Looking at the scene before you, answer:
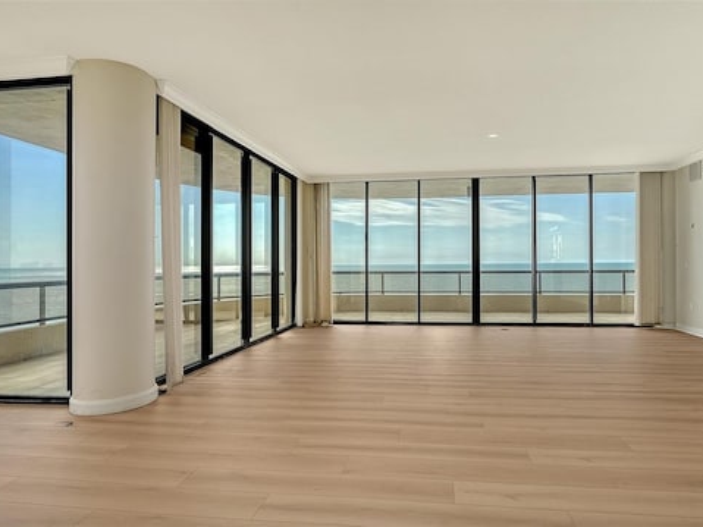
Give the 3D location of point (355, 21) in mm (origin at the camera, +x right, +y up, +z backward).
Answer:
(38, 1632, -3025)

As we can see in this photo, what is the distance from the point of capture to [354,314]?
9.56 metres

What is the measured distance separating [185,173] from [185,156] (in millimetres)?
188

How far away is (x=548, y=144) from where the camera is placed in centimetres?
608

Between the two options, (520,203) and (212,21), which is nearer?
(212,21)

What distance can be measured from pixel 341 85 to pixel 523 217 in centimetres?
581

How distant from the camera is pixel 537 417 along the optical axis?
3.30 meters

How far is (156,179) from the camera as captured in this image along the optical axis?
4366mm

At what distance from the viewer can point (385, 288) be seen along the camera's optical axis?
10.3 m

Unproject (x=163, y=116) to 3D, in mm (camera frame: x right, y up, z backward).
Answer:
(-1755, 1384, -4373)

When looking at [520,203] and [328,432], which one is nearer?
[328,432]

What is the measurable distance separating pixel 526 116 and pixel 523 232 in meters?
4.11

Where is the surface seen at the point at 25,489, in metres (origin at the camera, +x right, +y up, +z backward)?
(-1.70, -1.19, -2.49)

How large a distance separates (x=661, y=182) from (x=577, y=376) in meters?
5.28

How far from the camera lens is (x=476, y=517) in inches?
79.2

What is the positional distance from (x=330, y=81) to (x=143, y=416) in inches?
126

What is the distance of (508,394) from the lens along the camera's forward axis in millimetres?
3915

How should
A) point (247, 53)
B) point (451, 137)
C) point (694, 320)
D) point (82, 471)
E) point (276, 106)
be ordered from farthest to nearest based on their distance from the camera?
point (694, 320), point (451, 137), point (276, 106), point (247, 53), point (82, 471)

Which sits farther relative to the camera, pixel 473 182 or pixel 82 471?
pixel 473 182

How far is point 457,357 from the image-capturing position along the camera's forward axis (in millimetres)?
5500

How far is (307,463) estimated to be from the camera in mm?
2654

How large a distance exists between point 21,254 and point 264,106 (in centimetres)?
261

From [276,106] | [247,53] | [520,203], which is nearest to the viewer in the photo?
[247,53]
